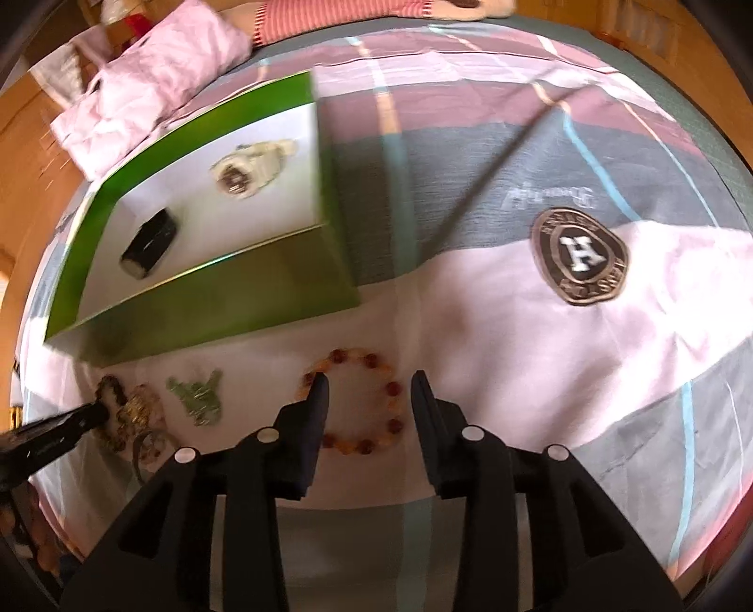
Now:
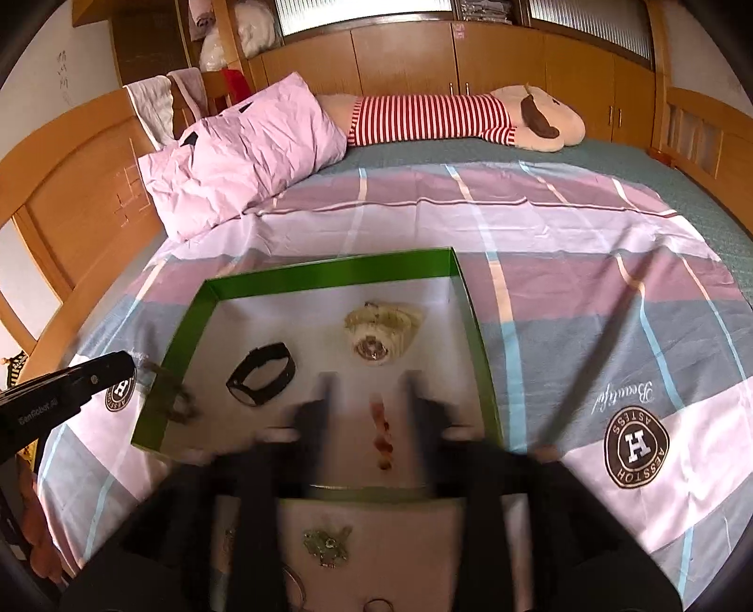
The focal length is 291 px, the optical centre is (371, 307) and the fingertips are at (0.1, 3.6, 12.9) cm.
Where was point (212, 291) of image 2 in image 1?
[110, 191]
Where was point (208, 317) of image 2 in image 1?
[108, 216]
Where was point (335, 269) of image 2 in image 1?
[205, 123]
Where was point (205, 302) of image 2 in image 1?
[104, 203]
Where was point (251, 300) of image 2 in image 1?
[143, 187]
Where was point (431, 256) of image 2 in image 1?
[289, 84]
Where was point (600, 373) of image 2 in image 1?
[511, 167]
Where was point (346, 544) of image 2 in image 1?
[217, 392]
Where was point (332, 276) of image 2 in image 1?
[205, 131]
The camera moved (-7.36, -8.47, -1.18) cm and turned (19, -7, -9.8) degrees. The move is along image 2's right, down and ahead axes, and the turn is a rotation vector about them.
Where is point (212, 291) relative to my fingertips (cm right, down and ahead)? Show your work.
Match in image 1: (110, 191)
Lens distortion: too large to triangulate
Estimated depth ≈ 31.0 cm
Right of the camera ≈ -19.0 cm
Down from the camera ≈ -1.8 cm
From the fingertips = (right, down, depth) - fingertips = (-19.0, -1.8, 31.0) - (0.1, 3.6, 12.9) = (-19.1, -5.4, 18.1) cm
Between the fingers? no
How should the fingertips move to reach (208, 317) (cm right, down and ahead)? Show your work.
Match in image 1: (108, 216)
Lens distortion: too large to triangulate
Estimated depth ≈ 30.0 cm
Right of the camera ≈ -18.9 cm
Down from the camera ≈ 1.2 cm
From the fingertips = (right, down, depth) - fingertips = (-18.9, 1.2, 30.0) - (0.1, 3.6, 12.9) = (-19.0, -2.4, 17.1) cm
Between the fingers? no
